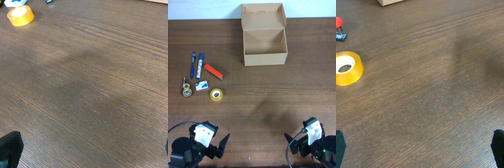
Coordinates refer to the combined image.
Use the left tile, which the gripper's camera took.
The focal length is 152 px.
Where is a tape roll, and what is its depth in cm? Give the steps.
Position in the image: (20, 15)
Opposite edges: (10, 20), (31, 11)
Size in the image = sqrt((31 - 10)**2 + (20 - 11)**2) = 23 px
Physical size ~ 5.4 cm
Depth = focal length * physical size / size in the image = 152 * 5.4 / 23 = 35.7 cm
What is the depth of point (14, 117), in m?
0.221
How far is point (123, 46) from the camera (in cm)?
26.8
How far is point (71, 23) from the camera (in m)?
0.327
